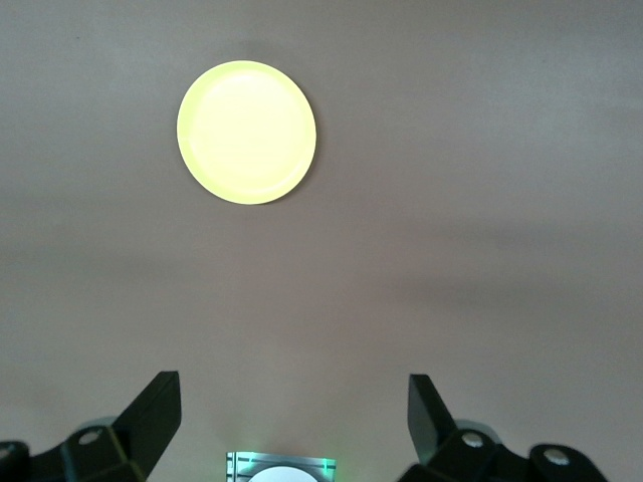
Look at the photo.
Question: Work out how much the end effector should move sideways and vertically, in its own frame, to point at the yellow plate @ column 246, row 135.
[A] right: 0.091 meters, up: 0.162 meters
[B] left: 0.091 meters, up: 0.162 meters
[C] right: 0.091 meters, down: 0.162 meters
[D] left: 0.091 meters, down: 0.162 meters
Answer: [B]

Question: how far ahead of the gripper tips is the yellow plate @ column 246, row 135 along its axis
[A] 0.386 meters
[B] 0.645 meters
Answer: [A]

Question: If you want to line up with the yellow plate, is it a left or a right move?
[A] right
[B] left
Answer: [B]

